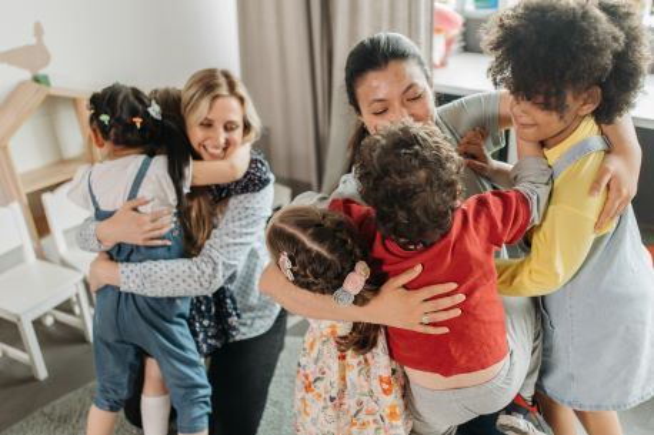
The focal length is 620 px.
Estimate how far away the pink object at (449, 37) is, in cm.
271.6
